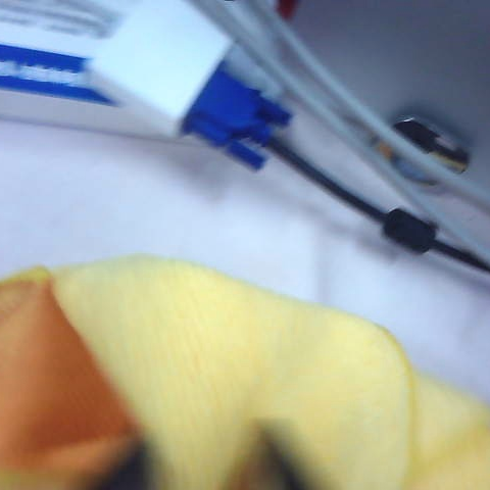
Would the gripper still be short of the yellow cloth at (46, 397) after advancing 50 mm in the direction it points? No
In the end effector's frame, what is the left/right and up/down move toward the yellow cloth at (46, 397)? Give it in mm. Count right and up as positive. -50, -23
